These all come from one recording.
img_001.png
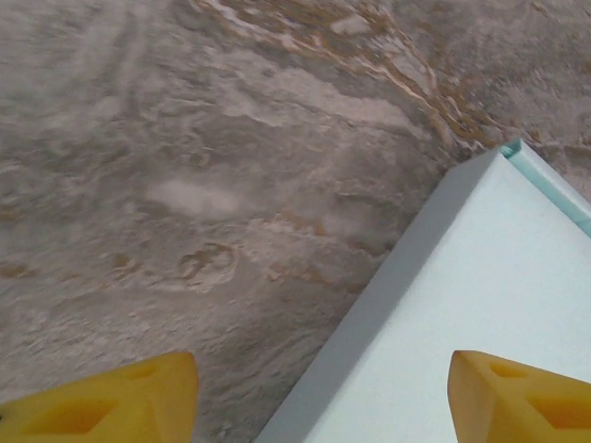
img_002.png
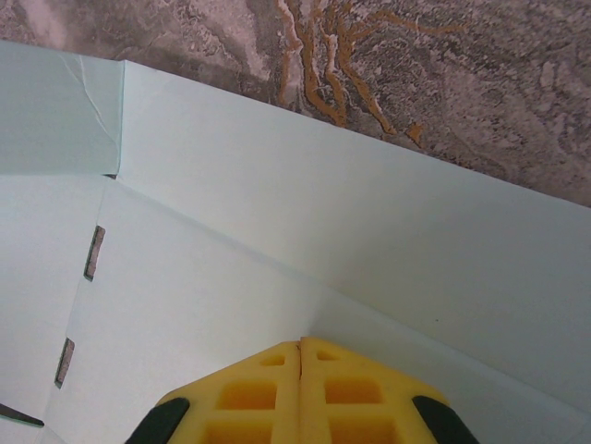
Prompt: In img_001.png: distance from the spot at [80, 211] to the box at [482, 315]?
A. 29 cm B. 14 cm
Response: B

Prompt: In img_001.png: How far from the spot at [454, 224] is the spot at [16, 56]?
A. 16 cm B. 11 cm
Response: A

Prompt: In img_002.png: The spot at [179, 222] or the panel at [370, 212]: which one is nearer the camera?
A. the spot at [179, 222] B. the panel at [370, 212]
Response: B

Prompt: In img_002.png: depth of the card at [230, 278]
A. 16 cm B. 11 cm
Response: B

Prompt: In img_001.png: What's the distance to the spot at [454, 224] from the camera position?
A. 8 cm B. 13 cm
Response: B

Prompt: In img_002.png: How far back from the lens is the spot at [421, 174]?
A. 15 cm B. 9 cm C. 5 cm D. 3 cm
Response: B

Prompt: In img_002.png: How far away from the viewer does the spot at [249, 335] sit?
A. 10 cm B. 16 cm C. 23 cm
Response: A

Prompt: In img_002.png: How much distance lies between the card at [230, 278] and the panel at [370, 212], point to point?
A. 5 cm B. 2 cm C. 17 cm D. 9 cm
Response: A

